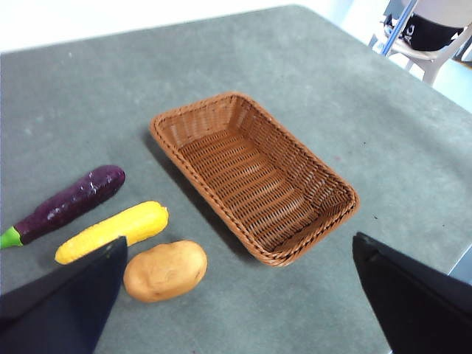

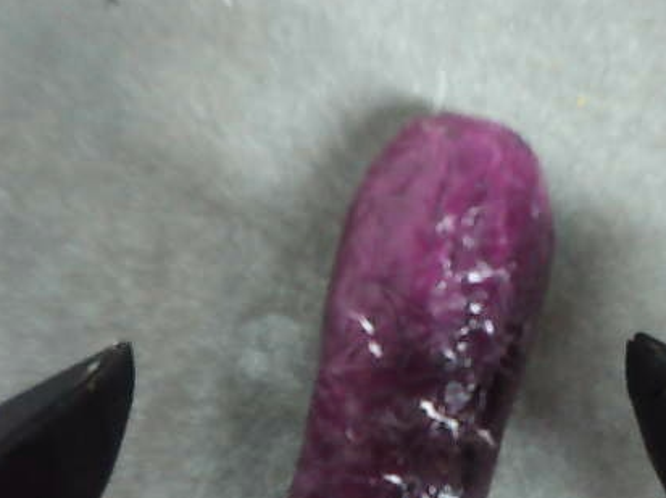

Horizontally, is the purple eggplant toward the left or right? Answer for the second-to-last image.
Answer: left
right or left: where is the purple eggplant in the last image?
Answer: right
